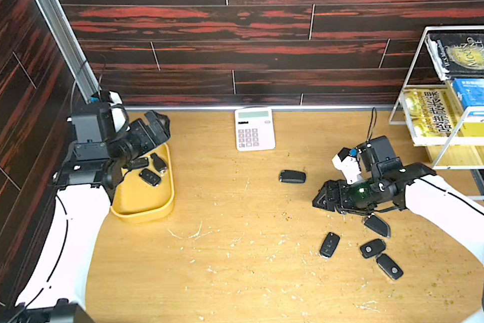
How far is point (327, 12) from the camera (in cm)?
97.5
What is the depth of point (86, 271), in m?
0.479
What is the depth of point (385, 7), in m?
0.964
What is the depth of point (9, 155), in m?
0.820
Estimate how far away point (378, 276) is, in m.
0.885
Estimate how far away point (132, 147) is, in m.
0.688
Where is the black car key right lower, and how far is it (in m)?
(395, 272), 0.877 m
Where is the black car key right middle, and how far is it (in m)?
(369, 249), 0.911 m
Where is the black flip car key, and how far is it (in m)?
(146, 176), 1.044 m
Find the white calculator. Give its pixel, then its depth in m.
(254, 126), 1.161 m
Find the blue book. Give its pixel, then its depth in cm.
(480, 97), 77.0 cm
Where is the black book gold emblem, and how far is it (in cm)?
(456, 55), 85.4 cm
